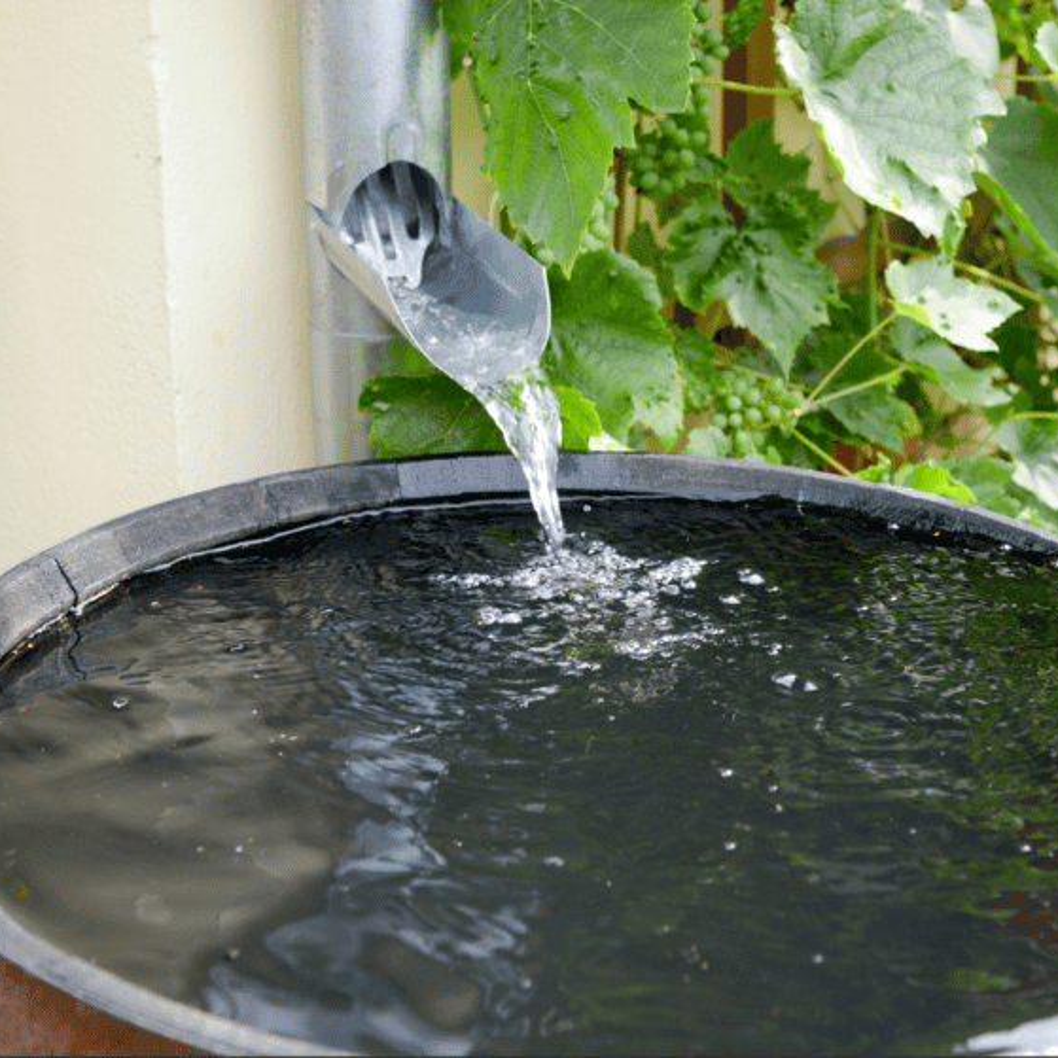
| viewer distance to the grape leaf at (614, 343) | 94.8 centimetres |
| the metal spout outlet at (440, 275) depth estimate | 92.1 centimetres |
| the metal spout outlet at (440, 275) width (real) | 7.6 centimetres |
